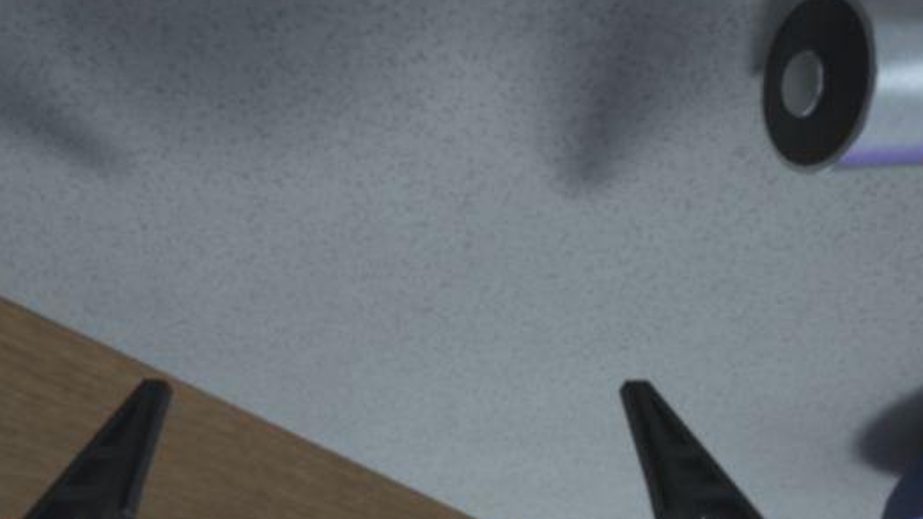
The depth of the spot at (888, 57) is 8 cm.
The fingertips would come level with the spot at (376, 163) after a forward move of 4 cm.
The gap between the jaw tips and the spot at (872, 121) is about 10 cm.
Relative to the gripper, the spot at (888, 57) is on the right.
